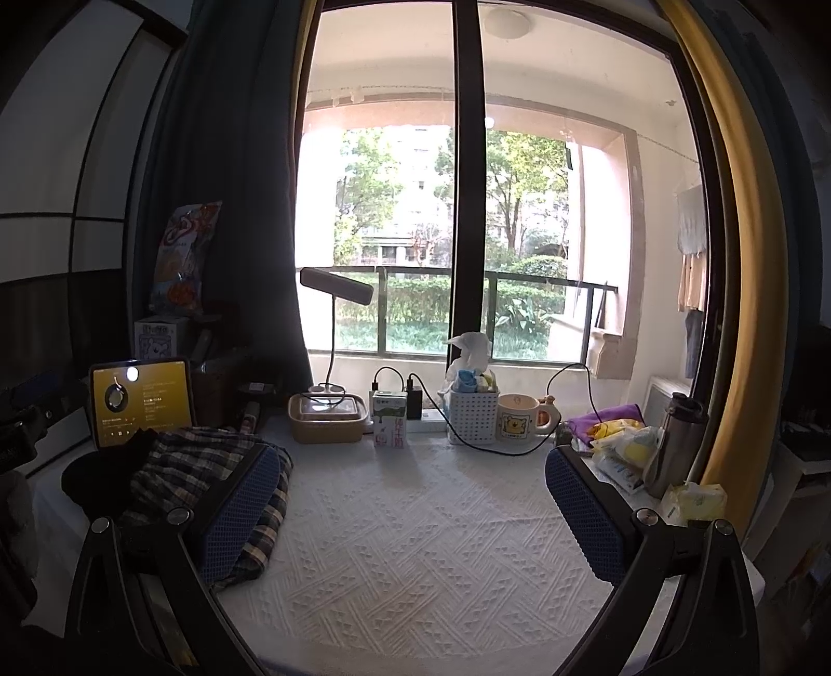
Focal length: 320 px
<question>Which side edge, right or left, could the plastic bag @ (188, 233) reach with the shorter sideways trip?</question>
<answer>Left</answer>
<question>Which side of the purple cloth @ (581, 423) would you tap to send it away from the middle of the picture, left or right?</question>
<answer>Left</answer>
